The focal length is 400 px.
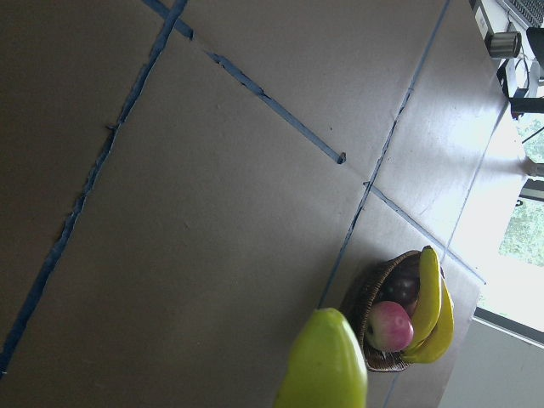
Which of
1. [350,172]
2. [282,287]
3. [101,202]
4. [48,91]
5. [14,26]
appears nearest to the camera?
[14,26]

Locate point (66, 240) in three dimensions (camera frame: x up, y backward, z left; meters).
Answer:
(-0.029, -0.326, 0.170)

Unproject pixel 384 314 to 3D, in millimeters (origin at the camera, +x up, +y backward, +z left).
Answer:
(-176, -639, -181)

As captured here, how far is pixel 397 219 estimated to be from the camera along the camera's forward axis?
28.06 inches

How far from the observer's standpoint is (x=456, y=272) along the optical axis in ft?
3.225

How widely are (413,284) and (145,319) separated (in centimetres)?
46.6

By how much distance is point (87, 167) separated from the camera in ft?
1.066

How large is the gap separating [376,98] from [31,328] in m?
0.507

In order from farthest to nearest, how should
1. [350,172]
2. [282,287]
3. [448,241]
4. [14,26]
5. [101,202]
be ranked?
[448,241] > [350,172] > [282,287] > [101,202] > [14,26]

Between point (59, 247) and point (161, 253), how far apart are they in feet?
0.313

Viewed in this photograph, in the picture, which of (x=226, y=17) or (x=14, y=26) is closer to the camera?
(x=14, y=26)

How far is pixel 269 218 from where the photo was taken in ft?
1.596

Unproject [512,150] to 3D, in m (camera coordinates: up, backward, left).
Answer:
(0.154, -1.080, -0.659)

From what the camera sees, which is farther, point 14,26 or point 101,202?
point 101,202

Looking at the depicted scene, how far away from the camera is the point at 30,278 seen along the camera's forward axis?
0.313m

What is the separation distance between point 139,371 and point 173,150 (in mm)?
228

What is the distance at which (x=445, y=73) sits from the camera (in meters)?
0.710

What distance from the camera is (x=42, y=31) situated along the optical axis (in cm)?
28.2

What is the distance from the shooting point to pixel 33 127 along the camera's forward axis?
29.2 centimetres

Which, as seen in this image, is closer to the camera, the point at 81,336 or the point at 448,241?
the point at 81,336

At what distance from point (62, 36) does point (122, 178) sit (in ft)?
0.390

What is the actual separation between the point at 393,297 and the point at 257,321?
0.280m

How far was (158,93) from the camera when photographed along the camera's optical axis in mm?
353
